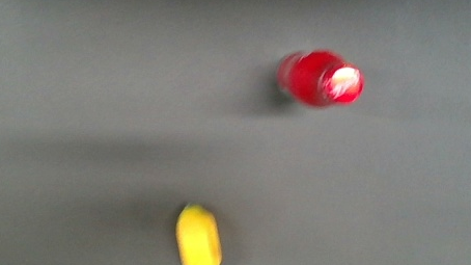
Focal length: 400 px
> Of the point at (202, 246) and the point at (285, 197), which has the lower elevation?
The point at (285, 197)
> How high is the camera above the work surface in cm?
46.6 cm
